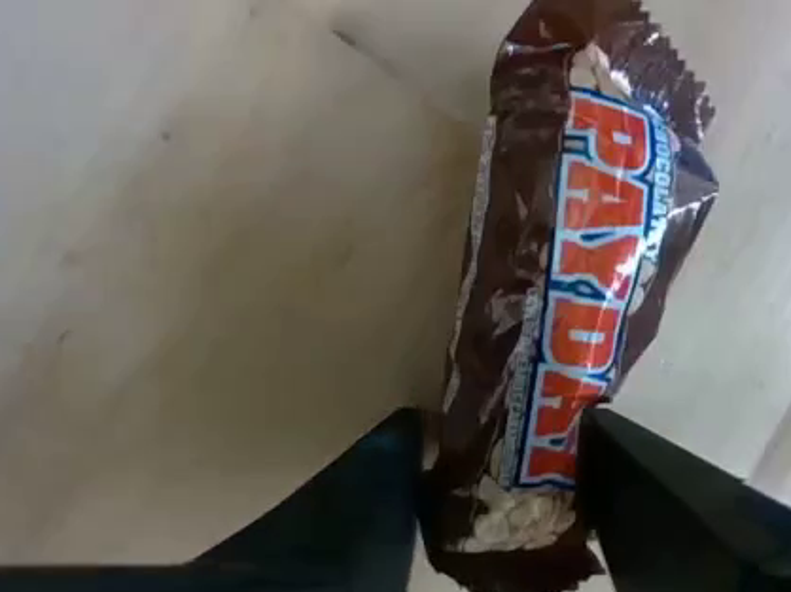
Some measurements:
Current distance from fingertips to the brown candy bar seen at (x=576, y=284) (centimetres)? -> 4.0
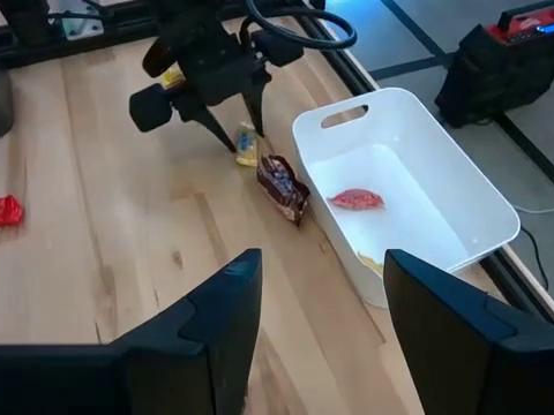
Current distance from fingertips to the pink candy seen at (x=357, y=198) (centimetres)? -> 28.8
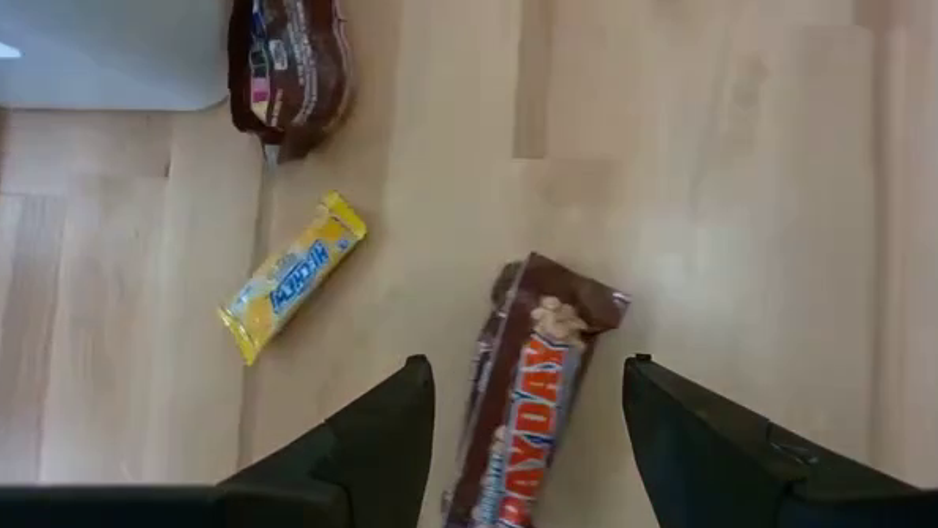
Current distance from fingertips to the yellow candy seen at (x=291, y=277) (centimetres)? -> 10.3
